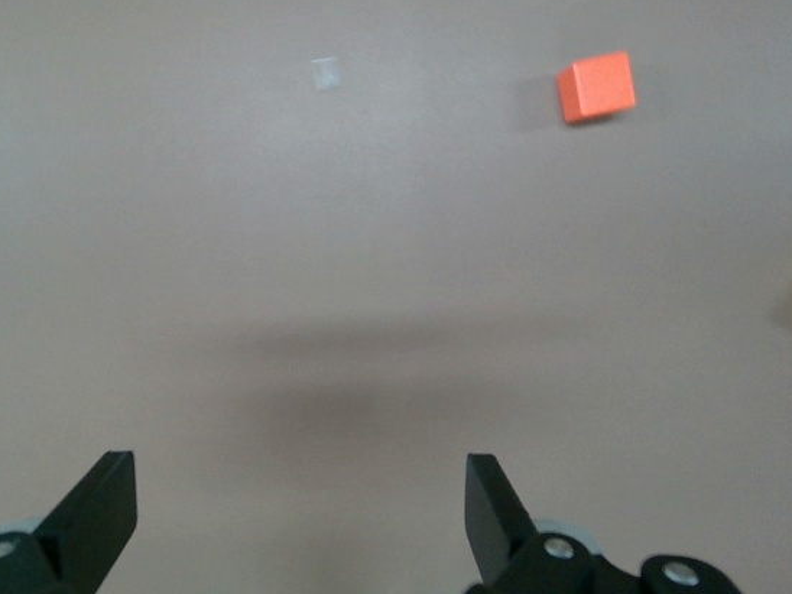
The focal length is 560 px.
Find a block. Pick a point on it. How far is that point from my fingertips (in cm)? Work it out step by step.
Where the fingertips would meet: at (303, 465), depth ≈ 16.4 cm
Block: at (596, 87), depth ≈ 50.2 cm
Ahead = object depth - fingertip depth = 50.2 - 16.4 = 33.8 cm
Right of the fingertips ≈ 24.3 cm
Down from the fingertips ≈ -21.2 cm
Total distance = √(ahead² + right² + down²) = √(33.8² + 24.3² + (-21.2)²) = 46.7 cm
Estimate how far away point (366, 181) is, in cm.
57.2
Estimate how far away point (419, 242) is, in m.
0.575
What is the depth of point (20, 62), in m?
0.583
